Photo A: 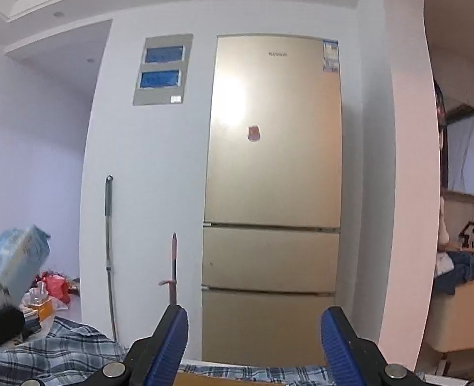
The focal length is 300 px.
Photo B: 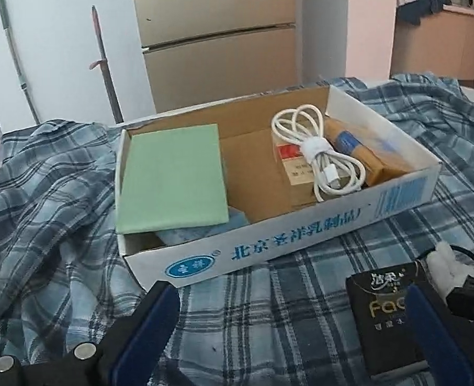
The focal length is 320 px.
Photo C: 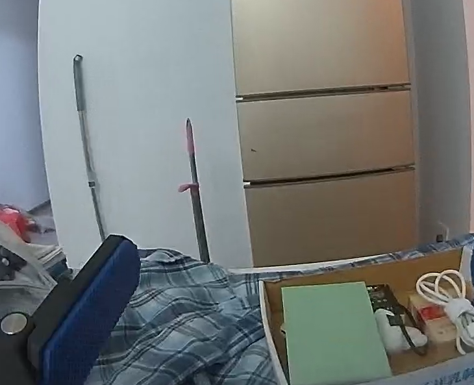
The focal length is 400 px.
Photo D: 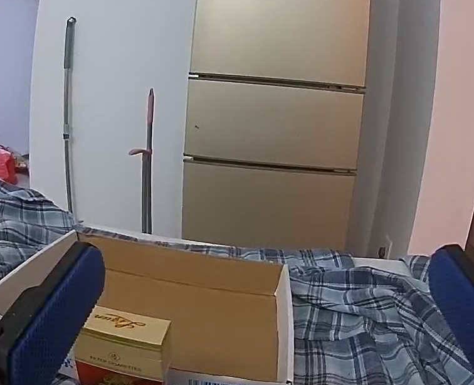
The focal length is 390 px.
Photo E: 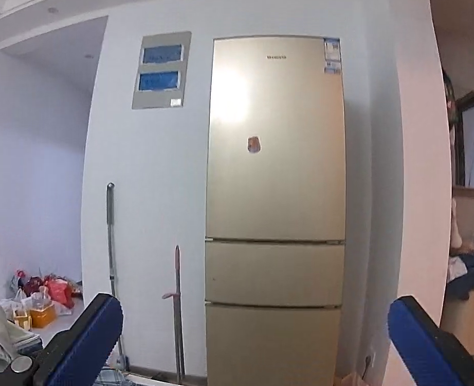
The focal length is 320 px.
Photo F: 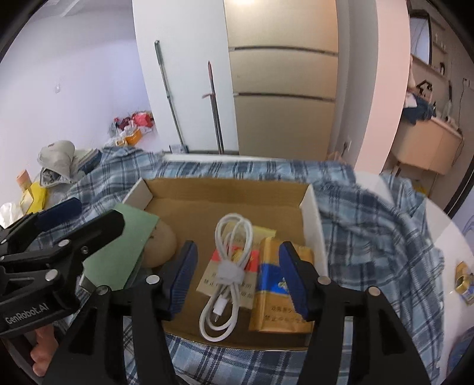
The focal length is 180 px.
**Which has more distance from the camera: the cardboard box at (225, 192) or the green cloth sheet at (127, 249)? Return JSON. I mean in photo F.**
{"value": "cardboard box"}

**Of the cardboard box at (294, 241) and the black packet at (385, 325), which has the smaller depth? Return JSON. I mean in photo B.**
{"value": "black packet"}

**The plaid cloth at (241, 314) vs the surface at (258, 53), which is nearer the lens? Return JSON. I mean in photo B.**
{"value": "plaid cloth at (241, 314)"}

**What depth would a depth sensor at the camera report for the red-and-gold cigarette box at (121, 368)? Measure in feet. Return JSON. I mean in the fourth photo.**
{"value_ft": 0.6}

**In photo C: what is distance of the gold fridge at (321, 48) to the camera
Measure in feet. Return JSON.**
{"value_ft": 3.5}

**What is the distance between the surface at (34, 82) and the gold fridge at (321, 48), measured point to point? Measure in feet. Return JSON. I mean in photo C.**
{"value_ft": 10.4}

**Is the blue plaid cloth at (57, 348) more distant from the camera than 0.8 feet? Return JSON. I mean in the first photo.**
{"value": true}

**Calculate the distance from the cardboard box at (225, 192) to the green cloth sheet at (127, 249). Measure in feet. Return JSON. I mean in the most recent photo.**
{"value_ft": 0.5}

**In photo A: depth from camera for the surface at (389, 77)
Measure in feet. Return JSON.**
{"value_ft": 4.0}

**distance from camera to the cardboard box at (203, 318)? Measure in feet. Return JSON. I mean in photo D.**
{"value_ft": 1.2}

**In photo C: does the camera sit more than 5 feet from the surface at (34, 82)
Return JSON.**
{"value": true}

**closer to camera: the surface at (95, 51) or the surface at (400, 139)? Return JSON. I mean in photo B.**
{"value": "surface at (400, 139)"}

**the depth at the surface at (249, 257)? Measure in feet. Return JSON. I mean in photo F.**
{"value_ft": 0.6}

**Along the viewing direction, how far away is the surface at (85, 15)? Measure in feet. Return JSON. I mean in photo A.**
{"value_ft": 6.0}

